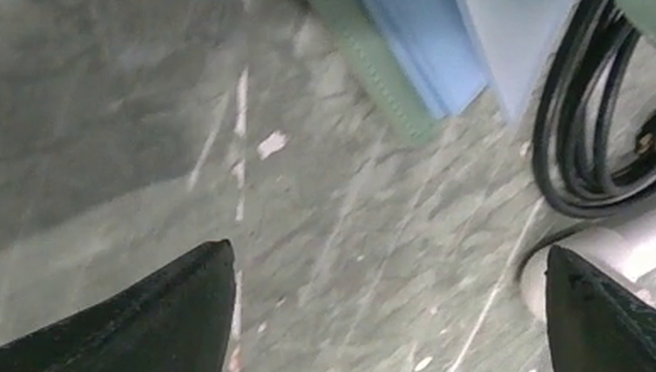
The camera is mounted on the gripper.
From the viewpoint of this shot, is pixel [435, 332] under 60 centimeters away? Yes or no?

yes

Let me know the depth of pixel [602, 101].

Roughly 25.2 centimeters from the viewpoint.

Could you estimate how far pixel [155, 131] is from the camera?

Around 16.1 centimeters.

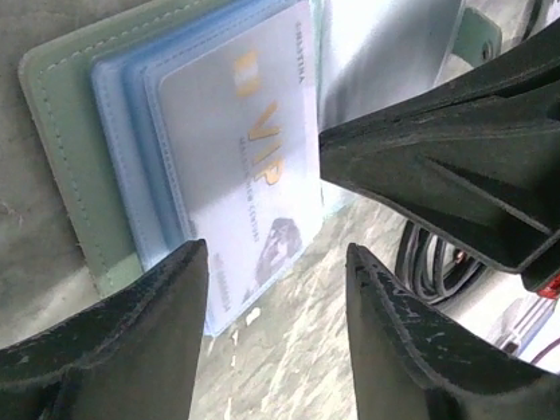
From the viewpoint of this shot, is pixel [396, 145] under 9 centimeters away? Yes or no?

no

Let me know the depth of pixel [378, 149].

Roughly 18.1 centimeters from the viewpoint.

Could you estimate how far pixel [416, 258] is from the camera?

Around 31.2 centimeters.

